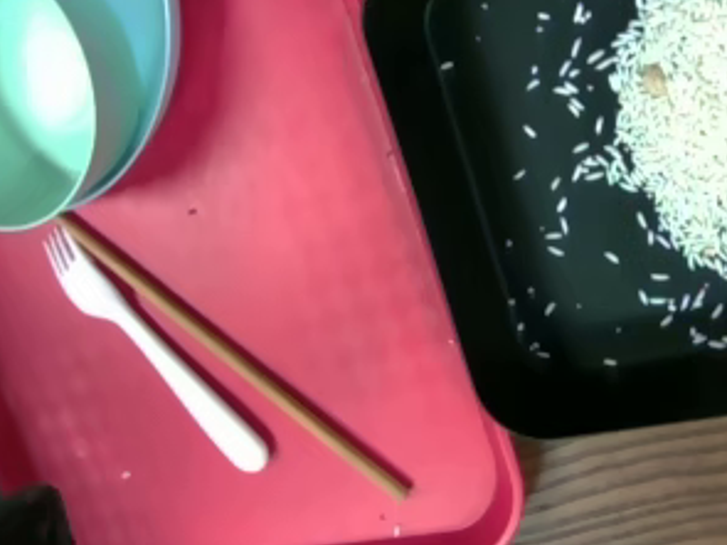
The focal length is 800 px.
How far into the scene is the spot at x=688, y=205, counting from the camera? 28.7 centimeters.
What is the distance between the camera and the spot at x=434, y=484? 37.2 centimeters.
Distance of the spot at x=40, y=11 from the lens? 37.7 centimeters.
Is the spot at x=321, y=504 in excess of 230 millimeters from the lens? Yes.
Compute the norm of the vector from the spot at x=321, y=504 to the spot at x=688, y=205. 22.9 centimeters.
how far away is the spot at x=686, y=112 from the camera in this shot 27.5 centimeters.
